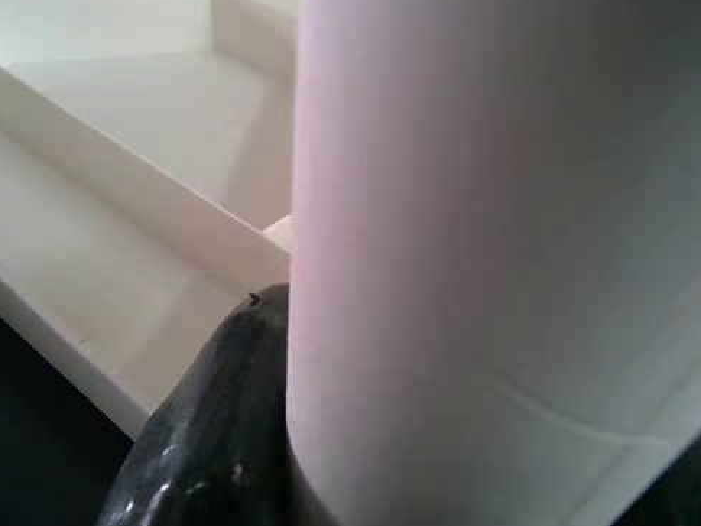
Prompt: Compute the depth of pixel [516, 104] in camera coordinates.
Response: Depth: 4.7 centimeters.

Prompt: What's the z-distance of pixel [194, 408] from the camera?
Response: Pixel [194, 408] sits about 6.2 centimeters away.

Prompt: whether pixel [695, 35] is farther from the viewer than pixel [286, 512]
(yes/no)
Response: No

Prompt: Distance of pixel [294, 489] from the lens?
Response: That's 6.6 centimeters.

